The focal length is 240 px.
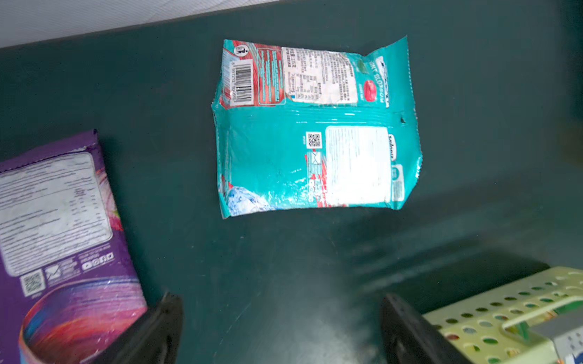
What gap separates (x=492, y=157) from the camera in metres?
0.240

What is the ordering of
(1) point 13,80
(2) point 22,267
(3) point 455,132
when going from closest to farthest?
1. (2) point 22,267
2. (1) point 13,80
3. (3) point 455,132

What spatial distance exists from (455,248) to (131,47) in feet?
1.067

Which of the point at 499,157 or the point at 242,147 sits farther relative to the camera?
the point at 499,157

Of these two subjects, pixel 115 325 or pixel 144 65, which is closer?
pixel 115 325

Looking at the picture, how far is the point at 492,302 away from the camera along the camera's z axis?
20.5 centimetres

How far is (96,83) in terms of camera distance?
0.579 feet

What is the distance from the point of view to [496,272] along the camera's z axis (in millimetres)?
232

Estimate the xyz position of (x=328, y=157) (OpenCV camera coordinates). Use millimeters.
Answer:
(28, -18, 185)

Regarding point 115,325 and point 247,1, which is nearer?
point 115,325

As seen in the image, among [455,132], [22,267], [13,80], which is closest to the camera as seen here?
[22,267]

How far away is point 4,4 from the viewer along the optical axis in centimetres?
14.3

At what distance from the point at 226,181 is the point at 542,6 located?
1.244 ft

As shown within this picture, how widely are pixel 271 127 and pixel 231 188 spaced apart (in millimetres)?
53

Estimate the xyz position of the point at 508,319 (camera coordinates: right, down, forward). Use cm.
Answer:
(15.2, 9.0, 17.5)

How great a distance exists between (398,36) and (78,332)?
1.102 feet

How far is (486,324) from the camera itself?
0.181 metres

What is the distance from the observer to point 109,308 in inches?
5.95

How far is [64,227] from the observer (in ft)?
0.486

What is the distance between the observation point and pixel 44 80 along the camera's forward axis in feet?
0.556

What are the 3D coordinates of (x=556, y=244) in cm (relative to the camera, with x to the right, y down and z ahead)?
(26.1, 5.7, 24.7)

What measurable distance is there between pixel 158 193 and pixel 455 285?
0.877 feet

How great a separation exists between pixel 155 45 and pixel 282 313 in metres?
0.231
